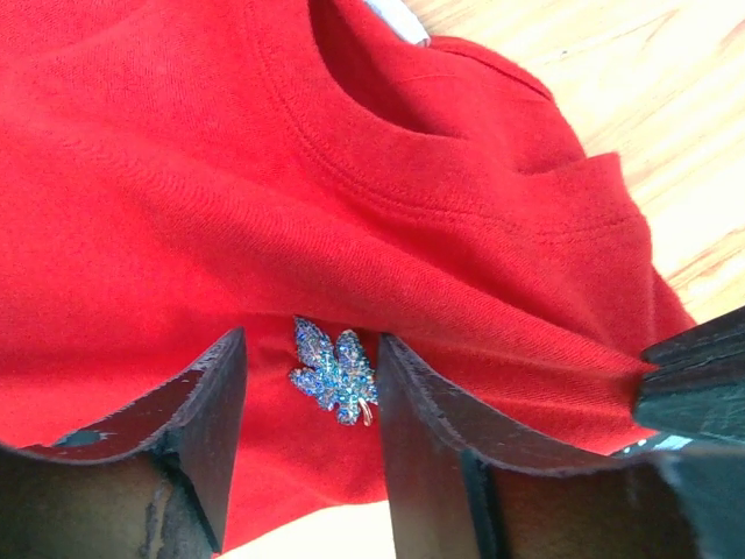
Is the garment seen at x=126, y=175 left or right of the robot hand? left
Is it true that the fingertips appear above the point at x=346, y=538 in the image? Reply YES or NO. YES
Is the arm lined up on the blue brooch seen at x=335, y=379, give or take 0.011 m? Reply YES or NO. NO
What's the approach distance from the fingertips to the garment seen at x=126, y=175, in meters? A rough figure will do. 0.05 m
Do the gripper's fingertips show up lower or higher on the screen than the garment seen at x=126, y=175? lower
